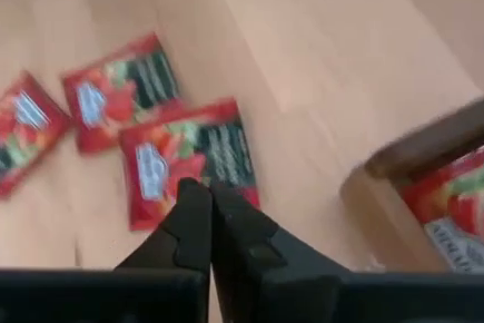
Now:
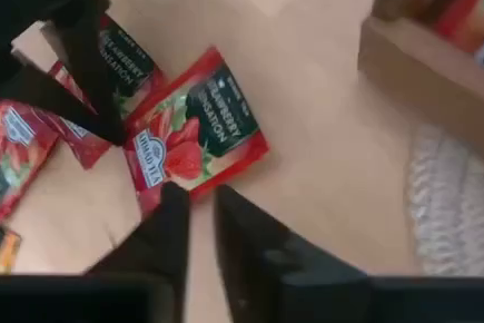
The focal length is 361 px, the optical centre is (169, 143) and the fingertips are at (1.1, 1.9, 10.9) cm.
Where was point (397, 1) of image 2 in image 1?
[386, 167]
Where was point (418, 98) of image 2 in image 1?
[377, 237]
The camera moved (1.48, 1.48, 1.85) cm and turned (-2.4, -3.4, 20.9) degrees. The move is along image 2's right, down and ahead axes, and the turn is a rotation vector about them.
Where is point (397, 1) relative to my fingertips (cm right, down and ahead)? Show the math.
Match in image 1: (386, 167)
Lens distortion: small
With the camera's turn undone = (386, 167) rotated by (2.4, 3.4, -20.9) degrees = (408, 67)
Shift in y = 67 - 1 = 66 px
Pixels from centre = 67 - 143 = -76 px
Depth = (focal length * move down - pixels from centre * move ahead) / shift = (361 * 1.48 - (-76) * 1.85) / 66 = (534.28 - (-140.6)) / 66 = 674.88 / 66 = 10.2 cm
Right of the camera = (x - centre x) * depth / focal length = (397 - 169) * 10.2 / 361 = 6.4 cm
Down from the camera = (y - centre y) * depth / focal length = (1 - 143) * 10.2 / 361 = -4.0 cm
Offset = (right, down, depth) - fingertips = (6.4, -4.0, 10.2) - (1.1, 1.9, 10.9) = (5.3, -5.9, -0.7) cm
Between the fingers? no
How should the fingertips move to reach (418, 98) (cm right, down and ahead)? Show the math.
Match in image 1: (377, 237)
Lens distortion: small
With the camera's turn undone = (377, 237) rotated by (2.4, 3.4, -20.9) degrees = (423, 138)
Shift in y = 138 - 98 = 40 px
Pixels from centre = 138 - 143 = -5 px
Depth = (focal length * move down - pixels from centre * move ahead) / shift = (361 * 1.48 - (-5) * 1.85) / 40 = (534.28 - (-9.25)) / 40 = 543.53 / 40 = 13.6 cm
Right of the camera = (x - centre x) * depth / focal length = (418 - 169) * 13.6 / 361 = 9.4 cm
Down from the camera = (y - centre y) * depth / focal length = (98 - 143) * 13.6 / 361 = -1.7 cm
Offset = (right, down, depth) - fingertips = (9.4, -1.7, 13.6) - (1.1, 1.9, 10.9) = (8.3, -3.6, 2.7) cm
Between the fingers? no
